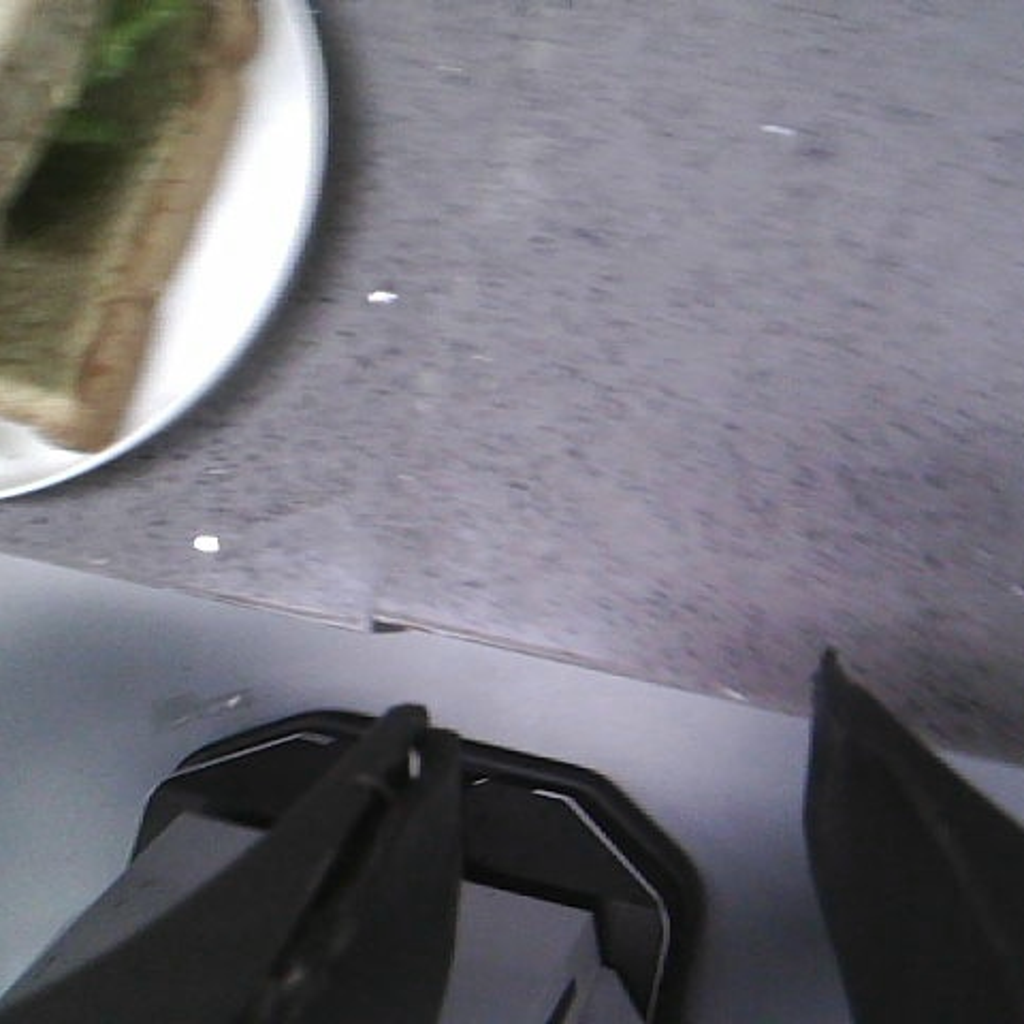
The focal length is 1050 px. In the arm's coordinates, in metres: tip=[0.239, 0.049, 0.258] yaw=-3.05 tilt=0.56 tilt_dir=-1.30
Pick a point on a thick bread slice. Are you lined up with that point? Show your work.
Thick bread slice: at (54, 346)
Where the gripper would land: (697, 724)
Gap right in the image ~ -0.157 m
Gap up in the image ~ 0.098 m
Image right, in the arm's axes = (cos(yaw), sin(yaw)) = (cos(-3.05), sin(-3.05)) = (-0.996, -0.091)
Image up, in the arm's axes = (-sin(yaw), cos(yaw)) = (0.091, -0.996)
Move = gap right * image right + gap up * image up = -0.157 * (-0.996, -0.091) + 0.098 * (0.091, -0.996) = (0.165, -0.083) m
New position = tip + move = (0.239, 0.049) + (0.165, -0.083) = (0.404, -0.034) m
Distance to move = sqrt(0.165**2 + (-0.083)**2) = 0.185 m
Lined up (within 0.02 m)? 0.185 >= 0.02, so no
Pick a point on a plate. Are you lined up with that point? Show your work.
Plate: at (220, 297)
Where the gripper would land: (697, 724)
Gap right in the image ~ -0.120 m
Gap up in the image ~ 0.113 m
Image right, in the arm's axes = (cos(yaw), sin(yaw)) = (cos(-3.05), sin(-3.05)) = (-0.996, -0.091)
Image up, in the arm's axes = (-sin(yaw), cos(yaw)) = (0.091, -0.996)
Move = gap right * image right + gap up * image up = -0.120 * (-0.996, -0.091) + 0.113 * (0.091, -0.996) = (0.130, -0.102) m
New position = tip + move = (0.239, 0.049) + (0.130, -0.102) = (0.369, -0.053) m
Distance to move = sqrt(0.130**2 + (-0.102)**2) = 0.165 m
Lined up (within 0.02 m)? 0.165 >= 0.02, so no
